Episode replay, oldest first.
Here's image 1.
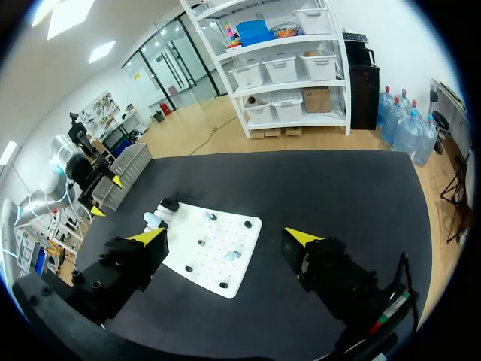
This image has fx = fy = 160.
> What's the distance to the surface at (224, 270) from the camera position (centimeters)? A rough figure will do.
about 24 cm
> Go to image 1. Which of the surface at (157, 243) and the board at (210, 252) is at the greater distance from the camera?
the board at (210, 252)
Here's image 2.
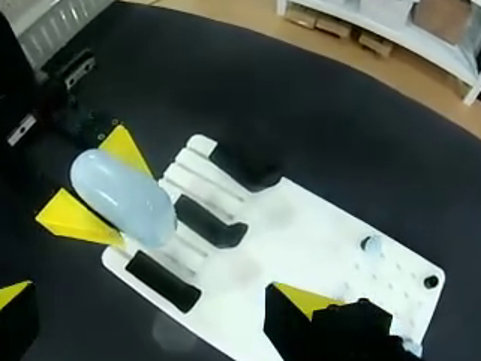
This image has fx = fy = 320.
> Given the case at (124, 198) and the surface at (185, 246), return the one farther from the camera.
the surface at (185, 246)
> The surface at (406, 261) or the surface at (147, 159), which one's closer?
the surface at (406, 261)
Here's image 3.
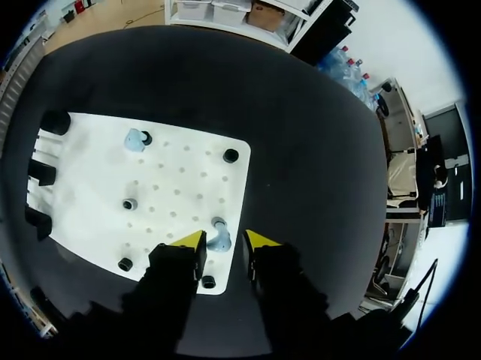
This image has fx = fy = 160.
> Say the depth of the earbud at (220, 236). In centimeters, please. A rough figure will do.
about 10 cm
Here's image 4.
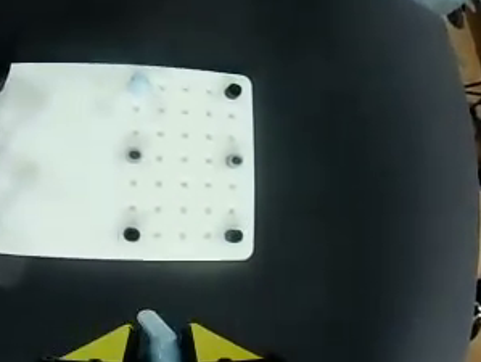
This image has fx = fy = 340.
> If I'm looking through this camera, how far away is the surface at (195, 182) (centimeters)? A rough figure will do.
about 27 cm
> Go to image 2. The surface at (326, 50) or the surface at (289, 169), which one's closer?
the surface at (289, 169)
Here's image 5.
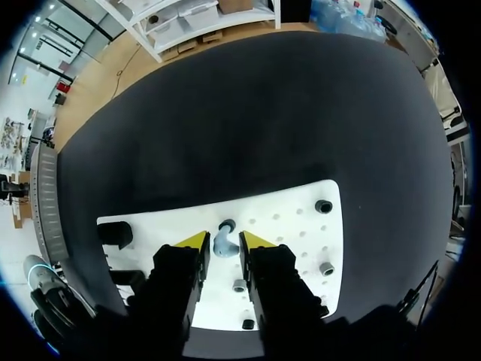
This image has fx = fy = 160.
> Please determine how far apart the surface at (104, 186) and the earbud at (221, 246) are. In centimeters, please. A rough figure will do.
about 19 cm
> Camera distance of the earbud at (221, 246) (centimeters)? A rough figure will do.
about 9 cm
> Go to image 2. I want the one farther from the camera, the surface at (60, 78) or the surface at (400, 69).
the surface at (400, 69)
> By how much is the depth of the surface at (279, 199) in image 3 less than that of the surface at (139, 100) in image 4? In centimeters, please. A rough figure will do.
10 cm
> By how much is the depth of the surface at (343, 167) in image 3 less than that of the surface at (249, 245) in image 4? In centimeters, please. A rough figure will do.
9 cm
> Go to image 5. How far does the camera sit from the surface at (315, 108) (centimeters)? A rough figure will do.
about 12 cm
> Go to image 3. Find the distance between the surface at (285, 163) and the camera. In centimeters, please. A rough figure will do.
about 16 cm
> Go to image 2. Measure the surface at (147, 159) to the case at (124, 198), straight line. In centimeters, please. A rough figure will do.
about 20 cm
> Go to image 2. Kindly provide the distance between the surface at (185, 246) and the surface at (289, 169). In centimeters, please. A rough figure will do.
about 12 cm
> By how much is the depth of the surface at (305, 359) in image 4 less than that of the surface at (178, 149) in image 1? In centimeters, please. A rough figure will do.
205 cm
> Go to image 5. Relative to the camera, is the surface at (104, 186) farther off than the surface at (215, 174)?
yes
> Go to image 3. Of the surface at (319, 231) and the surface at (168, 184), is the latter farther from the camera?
no
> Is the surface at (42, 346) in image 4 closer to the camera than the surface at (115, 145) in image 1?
yes
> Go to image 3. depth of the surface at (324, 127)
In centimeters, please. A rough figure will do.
about 19 cm
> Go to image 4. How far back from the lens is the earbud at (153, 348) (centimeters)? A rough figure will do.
about 9 cm
